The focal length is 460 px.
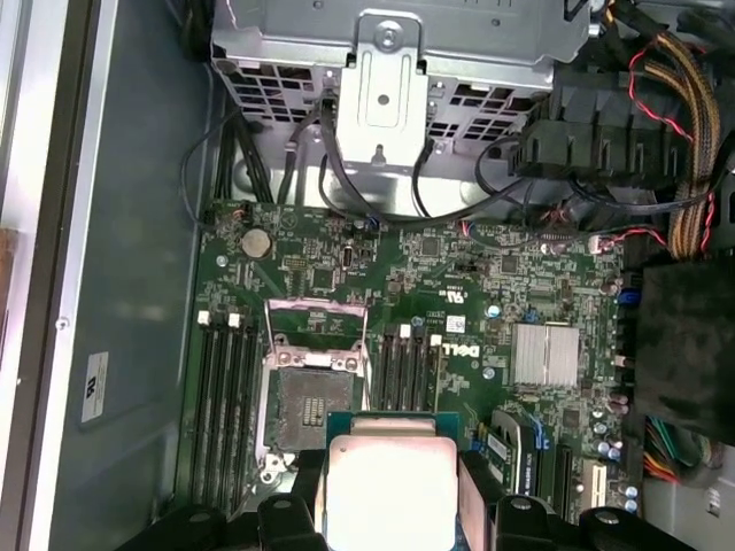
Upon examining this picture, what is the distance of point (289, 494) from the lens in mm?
112

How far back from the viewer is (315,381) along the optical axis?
1.035ft

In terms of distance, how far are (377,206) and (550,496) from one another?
0.240 meters

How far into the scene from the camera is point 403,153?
0.811 feet

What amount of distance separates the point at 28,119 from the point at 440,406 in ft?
1.238

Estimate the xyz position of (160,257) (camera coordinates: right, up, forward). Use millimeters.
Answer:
(-118, 13, 260)

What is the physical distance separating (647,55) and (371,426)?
245 millimetres

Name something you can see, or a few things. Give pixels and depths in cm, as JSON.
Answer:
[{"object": "cpu", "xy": [391, 488], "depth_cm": 14.6}, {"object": "green motherboard", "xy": [459, 288], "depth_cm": 32.5}, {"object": "socket", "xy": [308, 402], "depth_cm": 31.5}]

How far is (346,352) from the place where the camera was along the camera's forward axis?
311 mm

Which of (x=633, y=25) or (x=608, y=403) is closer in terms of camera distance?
(x=633, y=25)

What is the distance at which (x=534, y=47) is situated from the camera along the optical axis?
0.251m

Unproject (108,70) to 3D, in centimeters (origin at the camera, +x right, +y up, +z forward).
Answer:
(-10.0, 8.2, 17.6)

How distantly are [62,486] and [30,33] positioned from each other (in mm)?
347

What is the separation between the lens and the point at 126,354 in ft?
0.765

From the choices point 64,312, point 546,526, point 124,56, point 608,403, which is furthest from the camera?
point 608,403

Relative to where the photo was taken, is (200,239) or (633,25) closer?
(633,25)

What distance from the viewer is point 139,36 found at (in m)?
0.204

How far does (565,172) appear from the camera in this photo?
0.886ft
